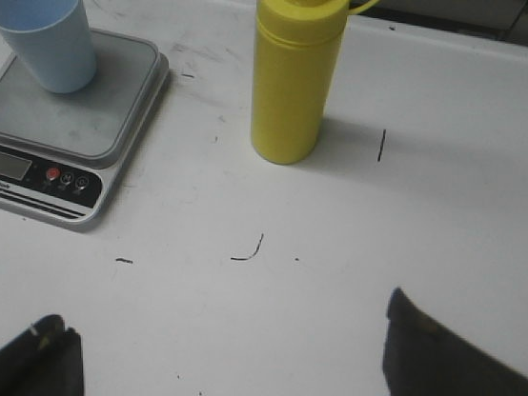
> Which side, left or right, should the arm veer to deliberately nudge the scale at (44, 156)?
left
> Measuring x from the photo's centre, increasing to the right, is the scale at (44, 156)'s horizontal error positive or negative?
negative
